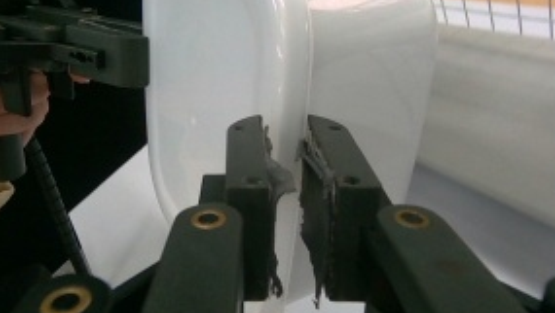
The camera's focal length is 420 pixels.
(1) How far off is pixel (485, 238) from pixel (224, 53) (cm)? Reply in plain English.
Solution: It's about 24.4 cm.
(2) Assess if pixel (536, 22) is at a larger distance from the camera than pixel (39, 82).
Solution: Yes.
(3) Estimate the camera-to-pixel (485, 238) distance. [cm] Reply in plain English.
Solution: Roughly 30.7 cm.
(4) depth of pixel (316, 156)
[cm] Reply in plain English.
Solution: That's 9.4 cm.
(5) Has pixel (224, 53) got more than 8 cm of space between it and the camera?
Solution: Yes.
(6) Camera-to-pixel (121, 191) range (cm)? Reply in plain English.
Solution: That's 53.0 cm.
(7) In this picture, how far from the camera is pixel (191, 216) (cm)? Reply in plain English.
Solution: That's 7.0 cm.
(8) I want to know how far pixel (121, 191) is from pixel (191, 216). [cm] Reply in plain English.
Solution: The distance is about 49.6 cm.
